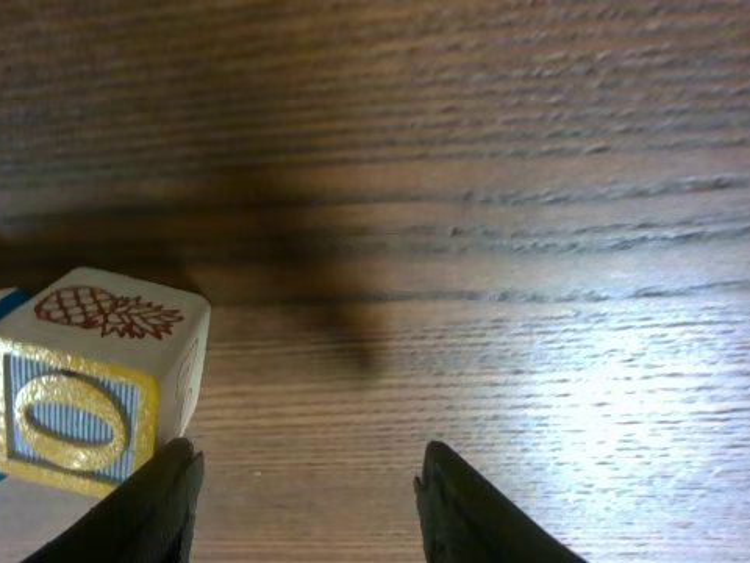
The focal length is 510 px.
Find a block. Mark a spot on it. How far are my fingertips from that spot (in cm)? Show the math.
Where the fingertips would meet: pixel (305, 466), depth: about 9.5 cm
Block: pixel (94, 352), depth: about 8.4 cm
Forward = object depth - fingertip depth = 8.4 - 9.5 = -1.1 cm
Right of the fingertips: about -3.5 cm
Down from the fingertips: about -2.3 cm
Straight-line distance = sqrt(forward^2 + right^2 + down^2) = sqrt((-1.1)^2 + (-3.5)^2 + (-2.3)^2) = 4.3 cm
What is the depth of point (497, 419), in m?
0.113
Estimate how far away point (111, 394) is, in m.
0.083
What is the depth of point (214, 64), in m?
0.092
